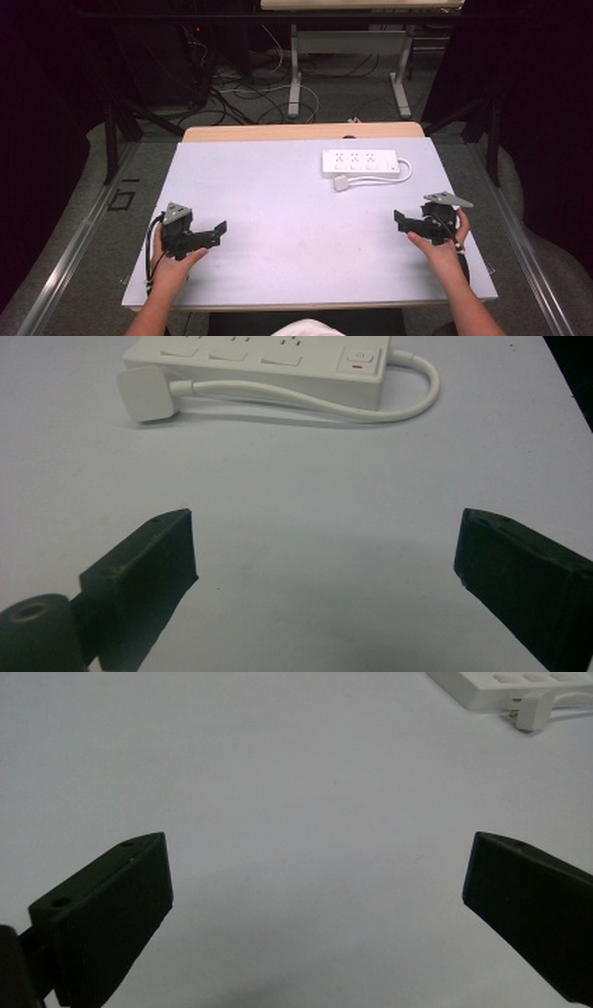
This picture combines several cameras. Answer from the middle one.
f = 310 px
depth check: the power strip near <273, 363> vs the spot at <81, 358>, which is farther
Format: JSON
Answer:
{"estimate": "spot at <81, 358>"}
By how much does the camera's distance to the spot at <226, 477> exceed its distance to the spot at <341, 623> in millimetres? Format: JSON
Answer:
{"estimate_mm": 58}
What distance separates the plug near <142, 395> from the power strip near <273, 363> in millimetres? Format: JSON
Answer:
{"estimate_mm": 98}
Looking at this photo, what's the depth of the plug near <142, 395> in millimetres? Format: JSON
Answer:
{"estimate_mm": 219}
